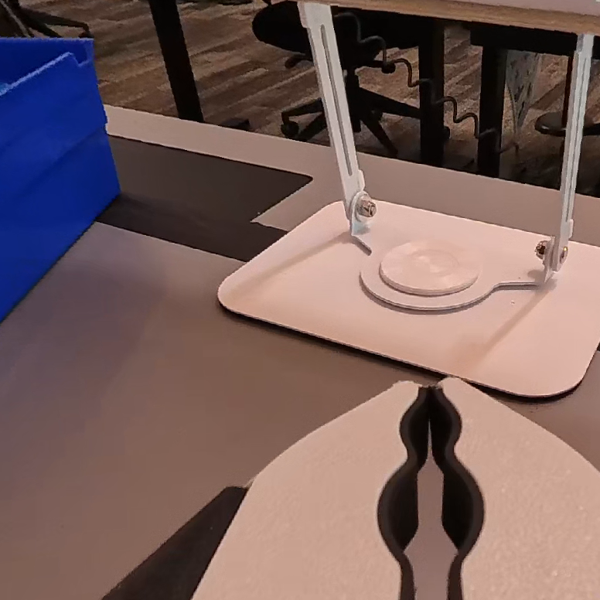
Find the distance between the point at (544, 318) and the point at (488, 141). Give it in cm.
179.0 centimetres.
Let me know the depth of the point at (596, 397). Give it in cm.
28.5 centimetres.
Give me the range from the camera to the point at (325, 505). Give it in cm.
8.9 centimetres.
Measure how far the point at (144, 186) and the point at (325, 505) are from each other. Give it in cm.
50.4 centimetres.
